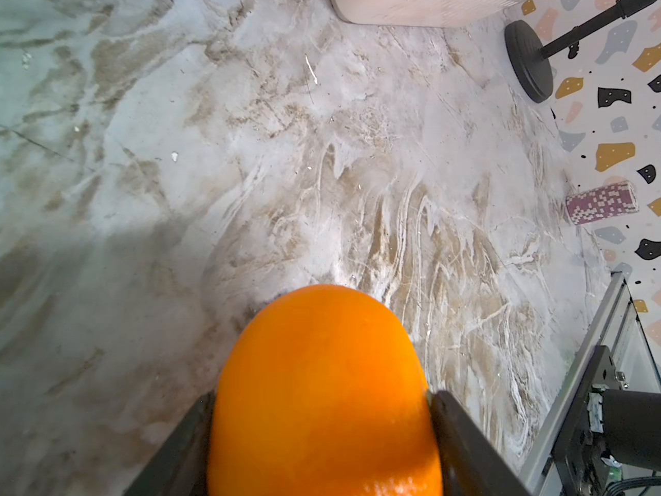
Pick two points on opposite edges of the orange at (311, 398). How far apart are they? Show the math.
Physical size ≈ 5.7 cm
Edge pixels: (216, 398), (426, 398)
Apparent size = 426 − 216 = 210 px
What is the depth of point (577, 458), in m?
0.306
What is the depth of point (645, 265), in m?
0.544
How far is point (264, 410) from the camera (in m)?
0.085
